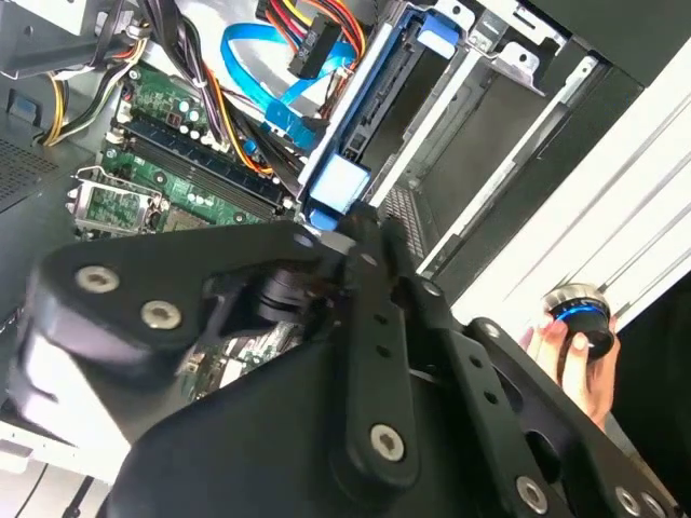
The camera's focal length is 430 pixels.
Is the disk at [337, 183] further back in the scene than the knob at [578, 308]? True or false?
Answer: False
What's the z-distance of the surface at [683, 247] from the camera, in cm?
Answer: 41.1 centimetres
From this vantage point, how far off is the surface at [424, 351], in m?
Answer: 0.106 metres
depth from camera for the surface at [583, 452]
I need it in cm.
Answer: 8.8 centimetres
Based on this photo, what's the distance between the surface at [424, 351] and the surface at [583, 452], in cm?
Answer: 3.9 centimetres
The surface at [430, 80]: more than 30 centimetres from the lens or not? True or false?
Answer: False
